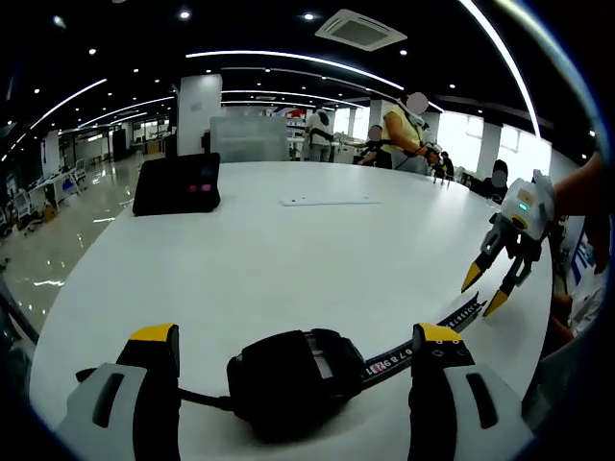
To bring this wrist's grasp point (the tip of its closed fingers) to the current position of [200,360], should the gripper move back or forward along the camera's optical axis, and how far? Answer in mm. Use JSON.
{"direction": "forward", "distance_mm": 33}

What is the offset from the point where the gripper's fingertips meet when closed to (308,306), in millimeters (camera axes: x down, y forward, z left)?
(28, 115, -4)

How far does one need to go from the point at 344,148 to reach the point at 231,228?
3.339 meters

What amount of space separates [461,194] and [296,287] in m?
1.388

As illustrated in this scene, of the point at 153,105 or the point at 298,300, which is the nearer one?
the point at 298,300

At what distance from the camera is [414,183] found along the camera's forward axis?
0.981 meters

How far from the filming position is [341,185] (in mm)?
715

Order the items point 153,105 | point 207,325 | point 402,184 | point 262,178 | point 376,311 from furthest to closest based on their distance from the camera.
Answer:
point 153,105
point 402,184
point 262,178
point 376,311
point 207,325

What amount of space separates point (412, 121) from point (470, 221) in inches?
42.10

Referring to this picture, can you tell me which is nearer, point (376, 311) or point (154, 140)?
point (376, 311)

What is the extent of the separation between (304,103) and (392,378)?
6.886 meters

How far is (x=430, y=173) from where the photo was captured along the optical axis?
1419 mm

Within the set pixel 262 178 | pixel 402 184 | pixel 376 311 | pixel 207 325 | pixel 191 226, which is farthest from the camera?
pixel 402 184

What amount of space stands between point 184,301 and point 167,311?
1.08 inches

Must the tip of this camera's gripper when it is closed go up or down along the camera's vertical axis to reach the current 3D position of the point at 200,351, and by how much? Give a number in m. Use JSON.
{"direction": "down", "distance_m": 0.057}

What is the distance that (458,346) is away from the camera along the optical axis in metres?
0.066

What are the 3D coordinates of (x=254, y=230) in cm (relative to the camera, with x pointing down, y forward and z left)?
(-0.6, 37.4, 9.0)

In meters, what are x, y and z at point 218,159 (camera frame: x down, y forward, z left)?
(-0.179, 0.438, 0.202)

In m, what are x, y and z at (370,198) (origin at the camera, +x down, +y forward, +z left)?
(-0.115, 0.621, -0.219)

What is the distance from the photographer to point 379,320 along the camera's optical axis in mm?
214

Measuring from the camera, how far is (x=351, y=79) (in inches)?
156.36

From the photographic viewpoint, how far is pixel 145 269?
0.793 ft

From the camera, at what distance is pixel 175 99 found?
3.574m

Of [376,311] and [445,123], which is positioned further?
[445,123]

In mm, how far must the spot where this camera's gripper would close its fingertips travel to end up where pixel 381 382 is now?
113

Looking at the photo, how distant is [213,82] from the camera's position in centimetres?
359.2

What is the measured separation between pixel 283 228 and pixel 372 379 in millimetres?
309
